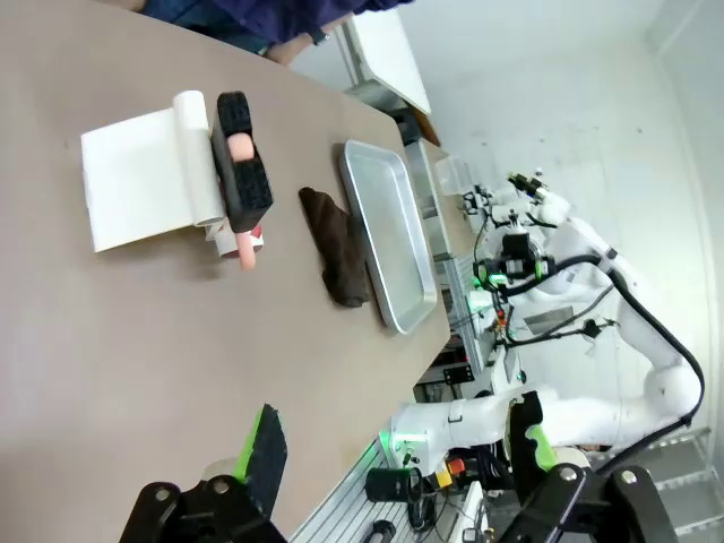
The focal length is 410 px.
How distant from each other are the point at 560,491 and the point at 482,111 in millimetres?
2679

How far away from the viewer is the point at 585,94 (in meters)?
2.13

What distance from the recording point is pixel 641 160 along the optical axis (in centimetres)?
206.5

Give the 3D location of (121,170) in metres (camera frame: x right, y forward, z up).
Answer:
(-0.188, 0.288, 0.089)

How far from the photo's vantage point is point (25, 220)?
9.47 inches

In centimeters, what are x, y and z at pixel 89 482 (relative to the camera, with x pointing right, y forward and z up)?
(-19.5, 23.4, -15.0)

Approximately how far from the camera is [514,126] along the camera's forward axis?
232.8cm

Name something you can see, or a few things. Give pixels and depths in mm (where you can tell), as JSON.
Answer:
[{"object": "table", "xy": [137, 341], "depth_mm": 329}, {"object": "tray", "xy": [390, 250], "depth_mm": 829}, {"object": "cloth", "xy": [334, 264]}]

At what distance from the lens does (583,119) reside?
7.098ft

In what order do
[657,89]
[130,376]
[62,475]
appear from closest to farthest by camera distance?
[62,475]
[130,376]
[657,89]

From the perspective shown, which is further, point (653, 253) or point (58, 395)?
point (653, 253)

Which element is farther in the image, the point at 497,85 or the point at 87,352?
the point at 497,85

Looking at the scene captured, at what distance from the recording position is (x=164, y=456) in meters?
0.31

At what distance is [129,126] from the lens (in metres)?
0.29

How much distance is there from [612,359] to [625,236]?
76.5 cm

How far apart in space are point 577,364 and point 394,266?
6.657 ft

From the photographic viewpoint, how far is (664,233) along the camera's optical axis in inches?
81.34

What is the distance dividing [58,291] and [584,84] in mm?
2828
